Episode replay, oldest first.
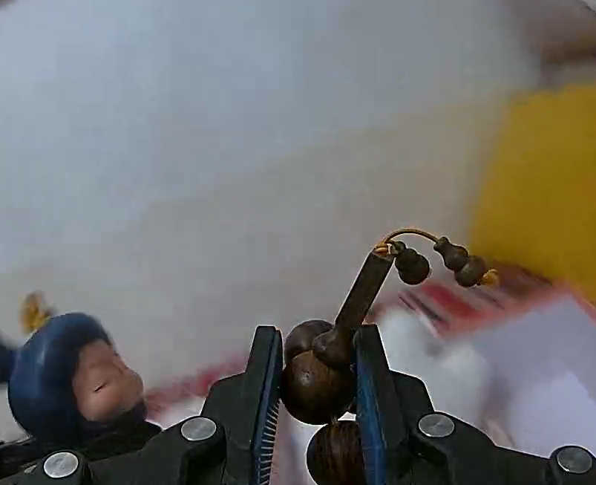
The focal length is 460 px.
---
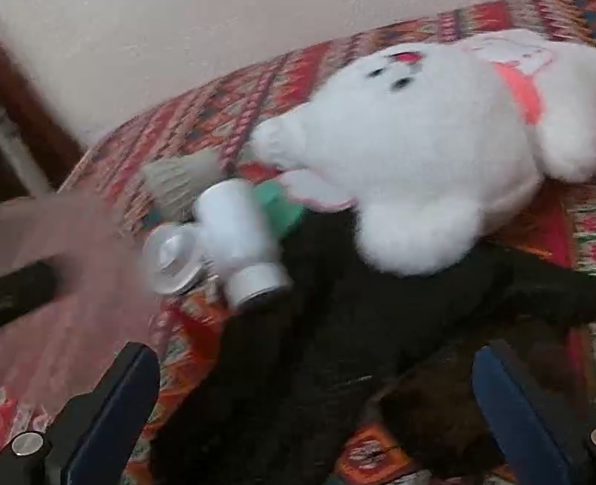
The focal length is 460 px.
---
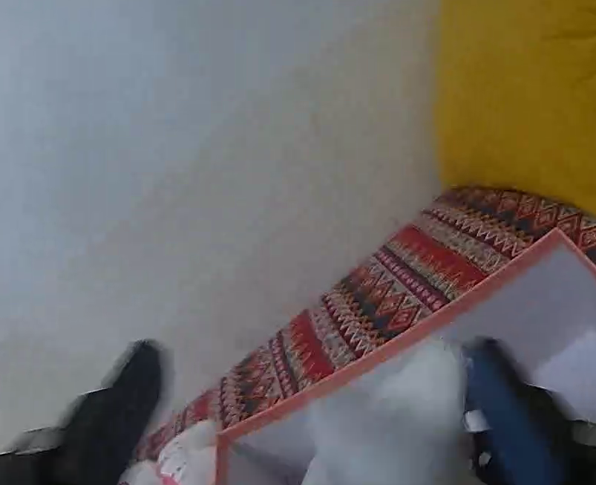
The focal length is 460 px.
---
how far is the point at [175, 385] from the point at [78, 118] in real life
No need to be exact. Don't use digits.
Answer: Four hundred eighty-six millimetres
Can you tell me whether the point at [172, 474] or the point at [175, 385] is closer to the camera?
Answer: The point at [172, 474]
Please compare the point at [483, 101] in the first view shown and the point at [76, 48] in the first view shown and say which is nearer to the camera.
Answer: The point at [76, 48] in the first view shown
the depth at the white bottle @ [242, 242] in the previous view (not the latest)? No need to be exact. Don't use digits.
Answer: Two hundred sixty-two millimetres
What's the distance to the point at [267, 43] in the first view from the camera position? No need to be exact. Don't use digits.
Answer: Seven hundred fifty-seven millimetres
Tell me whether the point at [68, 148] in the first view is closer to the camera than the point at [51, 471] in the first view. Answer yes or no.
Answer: No
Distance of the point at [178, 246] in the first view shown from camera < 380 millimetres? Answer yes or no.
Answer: No
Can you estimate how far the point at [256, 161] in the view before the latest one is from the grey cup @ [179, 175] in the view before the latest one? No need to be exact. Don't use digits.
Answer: Seventy-seven millimetres
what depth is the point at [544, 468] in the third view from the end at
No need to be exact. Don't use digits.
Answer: Sixty-six millimetres
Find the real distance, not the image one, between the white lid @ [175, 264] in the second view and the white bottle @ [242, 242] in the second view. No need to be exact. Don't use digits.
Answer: Ninety millimetres
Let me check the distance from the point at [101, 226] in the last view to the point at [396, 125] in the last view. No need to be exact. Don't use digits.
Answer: Five hundred eight millimetres
